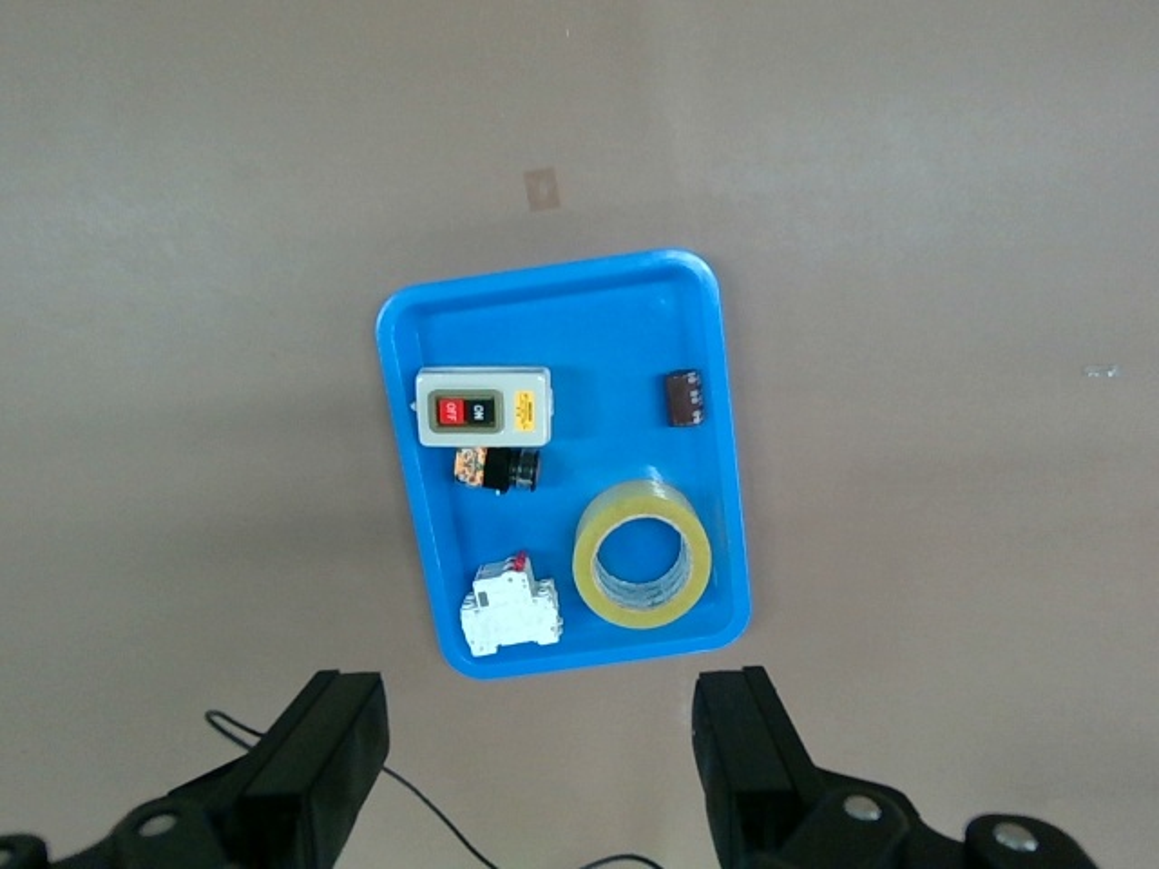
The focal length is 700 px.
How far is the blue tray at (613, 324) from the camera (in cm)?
57.5
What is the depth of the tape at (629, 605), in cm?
56.2
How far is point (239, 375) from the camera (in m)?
0.571
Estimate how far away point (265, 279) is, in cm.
55.4
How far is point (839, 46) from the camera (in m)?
0.517
